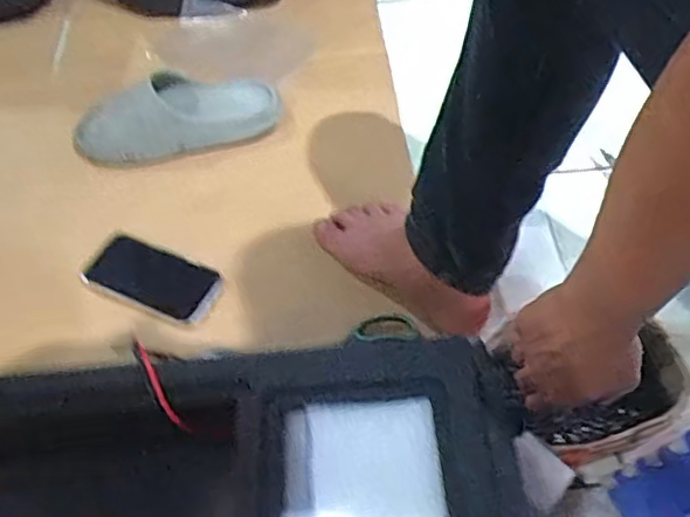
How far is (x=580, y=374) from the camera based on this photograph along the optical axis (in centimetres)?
50.4

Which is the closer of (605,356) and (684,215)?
(684,215)

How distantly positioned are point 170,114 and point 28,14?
1.348 ft

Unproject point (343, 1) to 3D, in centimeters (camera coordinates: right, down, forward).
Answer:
(-0.3, -42.9, 112.4)

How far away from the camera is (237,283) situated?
77.9 centimetres

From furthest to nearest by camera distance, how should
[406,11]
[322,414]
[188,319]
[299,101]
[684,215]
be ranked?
[406,11] → [299,101] → [188,319] → [322,414] → [684,215]

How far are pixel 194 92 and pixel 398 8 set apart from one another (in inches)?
15.71

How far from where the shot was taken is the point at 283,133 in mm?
945

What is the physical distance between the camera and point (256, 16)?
1.055 m

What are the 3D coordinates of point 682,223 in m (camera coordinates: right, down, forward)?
(0.172, -0.018, 0.343)

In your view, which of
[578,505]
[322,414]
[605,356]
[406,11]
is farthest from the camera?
[406,11]

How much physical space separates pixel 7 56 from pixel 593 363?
3.112 ft

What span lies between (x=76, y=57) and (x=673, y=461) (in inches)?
37.99

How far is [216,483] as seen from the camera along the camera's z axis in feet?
1.352

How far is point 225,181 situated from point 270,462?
591 millimetres

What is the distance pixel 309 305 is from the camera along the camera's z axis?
810 mm

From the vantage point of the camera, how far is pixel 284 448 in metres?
0.389

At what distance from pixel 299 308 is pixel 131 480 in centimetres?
39.6

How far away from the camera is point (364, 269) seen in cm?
77.7

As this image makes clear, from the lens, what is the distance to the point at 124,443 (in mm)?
430

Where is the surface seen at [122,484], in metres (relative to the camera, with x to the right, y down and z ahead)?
(-0.142, 0.144, 0.428)

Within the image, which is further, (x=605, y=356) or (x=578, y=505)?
(x=578, y=505)

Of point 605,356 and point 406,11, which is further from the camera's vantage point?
point 406,11
